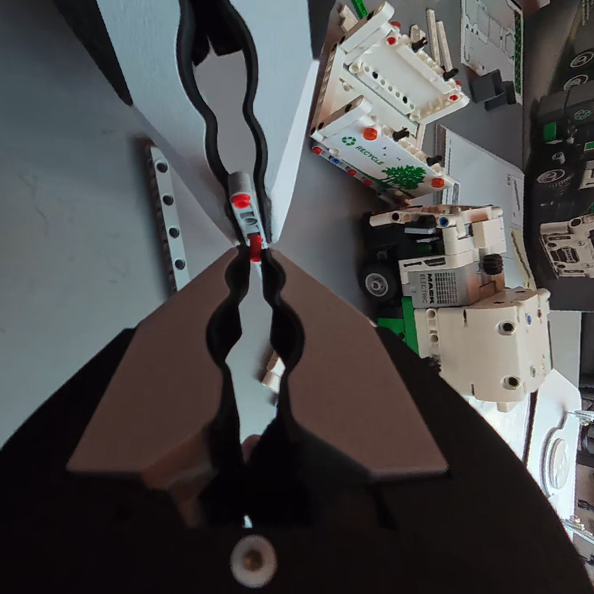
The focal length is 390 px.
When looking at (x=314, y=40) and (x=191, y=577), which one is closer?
(x=191, y=577)

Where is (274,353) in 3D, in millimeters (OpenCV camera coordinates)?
(-16, 35, 236)

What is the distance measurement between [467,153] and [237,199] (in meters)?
0.341

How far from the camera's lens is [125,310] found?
180mm

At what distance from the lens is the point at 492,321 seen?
0.233 metres

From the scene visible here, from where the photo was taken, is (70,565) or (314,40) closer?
(70,565)

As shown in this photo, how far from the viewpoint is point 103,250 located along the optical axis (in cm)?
17.3

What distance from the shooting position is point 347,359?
88mm

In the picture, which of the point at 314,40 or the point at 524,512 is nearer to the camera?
the point at 524,512

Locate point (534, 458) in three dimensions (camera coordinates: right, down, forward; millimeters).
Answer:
(279, 194, 499)

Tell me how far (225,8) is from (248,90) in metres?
0.023

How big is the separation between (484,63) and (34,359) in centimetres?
49.0

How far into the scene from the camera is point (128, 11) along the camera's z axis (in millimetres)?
113

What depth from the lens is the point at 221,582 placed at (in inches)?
1.86

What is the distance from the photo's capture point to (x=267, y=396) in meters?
0.237

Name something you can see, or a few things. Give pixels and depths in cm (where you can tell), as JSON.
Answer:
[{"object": "grey connector", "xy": [239, 185], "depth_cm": 12.2}, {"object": "white beam", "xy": [168, 212], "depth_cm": 18.7}, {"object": "part-built white truck cab", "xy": [473, 307], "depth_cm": 23.8}, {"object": "red pin", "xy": [255, 248]}]

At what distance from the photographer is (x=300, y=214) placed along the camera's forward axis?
256mm

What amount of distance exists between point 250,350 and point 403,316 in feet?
0.360
